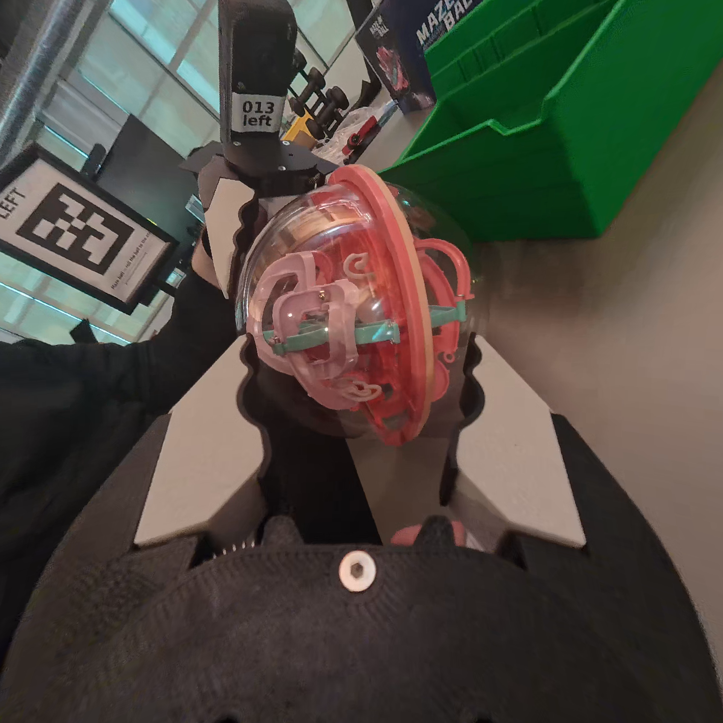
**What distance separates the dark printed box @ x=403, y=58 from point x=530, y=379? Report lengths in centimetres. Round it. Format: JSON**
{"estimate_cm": 63}

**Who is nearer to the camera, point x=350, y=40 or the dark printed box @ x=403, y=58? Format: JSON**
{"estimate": "dark printed box @ x=403, y=58"}

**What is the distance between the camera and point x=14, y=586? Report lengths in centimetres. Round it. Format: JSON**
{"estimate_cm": 22}

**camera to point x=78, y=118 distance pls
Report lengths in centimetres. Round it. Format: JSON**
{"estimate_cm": 358}

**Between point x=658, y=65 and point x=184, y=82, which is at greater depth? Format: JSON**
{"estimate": "point x=184, y=82"}

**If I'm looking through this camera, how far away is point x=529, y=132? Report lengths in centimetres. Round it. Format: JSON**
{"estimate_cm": 15}

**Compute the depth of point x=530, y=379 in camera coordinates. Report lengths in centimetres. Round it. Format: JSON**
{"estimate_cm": 18}

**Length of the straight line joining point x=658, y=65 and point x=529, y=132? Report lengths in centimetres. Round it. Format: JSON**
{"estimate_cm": 9}

